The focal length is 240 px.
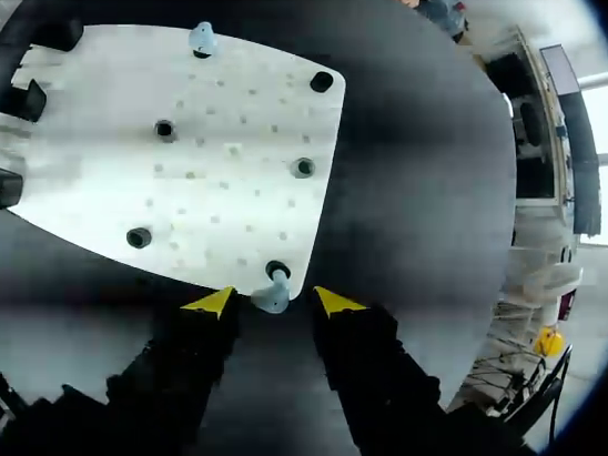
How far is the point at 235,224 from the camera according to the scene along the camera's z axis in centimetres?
12.8

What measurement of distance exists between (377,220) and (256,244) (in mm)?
89

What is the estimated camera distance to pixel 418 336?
0.203m

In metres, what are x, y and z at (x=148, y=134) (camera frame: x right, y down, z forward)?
(-0.088, -0.052, 0.105)

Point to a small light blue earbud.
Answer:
(271, 295)

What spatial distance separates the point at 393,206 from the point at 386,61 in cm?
13.3

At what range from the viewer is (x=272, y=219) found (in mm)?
135

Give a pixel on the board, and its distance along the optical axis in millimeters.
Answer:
(229, 170), 124 millimeters

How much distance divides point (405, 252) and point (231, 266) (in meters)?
0.135

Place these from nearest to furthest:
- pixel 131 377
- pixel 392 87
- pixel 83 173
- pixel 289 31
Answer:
pixel 131 377 < pixel 83 173 < pixel 289 31 < pixel 392 87

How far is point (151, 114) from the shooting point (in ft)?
0.341

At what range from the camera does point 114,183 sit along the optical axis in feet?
0.330

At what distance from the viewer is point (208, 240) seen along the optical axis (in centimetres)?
12.3

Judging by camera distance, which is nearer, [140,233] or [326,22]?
[140,233]

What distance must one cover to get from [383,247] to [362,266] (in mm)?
23

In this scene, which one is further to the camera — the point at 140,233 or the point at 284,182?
the point at 284,182

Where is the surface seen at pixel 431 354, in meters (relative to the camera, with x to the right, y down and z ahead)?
(0.152, 0.151, 0.218)

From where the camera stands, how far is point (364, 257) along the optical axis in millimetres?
166

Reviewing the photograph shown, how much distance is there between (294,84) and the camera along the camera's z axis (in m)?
0.131
